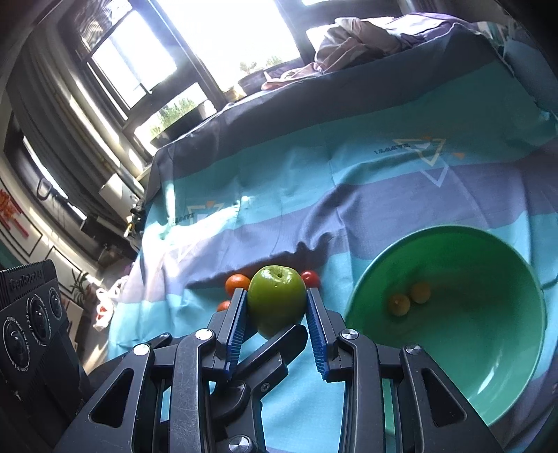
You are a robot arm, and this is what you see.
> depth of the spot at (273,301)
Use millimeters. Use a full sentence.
Looking through the camera, the spot at (273,301) is about 104 mm away.
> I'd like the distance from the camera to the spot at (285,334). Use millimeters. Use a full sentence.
The z-distance from the camera to the spot at (285,334) is 95 mm.
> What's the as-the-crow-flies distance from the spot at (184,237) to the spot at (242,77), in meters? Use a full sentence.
The direct distance between the spot at (184,237) and the spot at (242,77) works out to 1.068 m.
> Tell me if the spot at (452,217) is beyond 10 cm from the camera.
yes
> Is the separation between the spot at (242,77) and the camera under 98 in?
yes
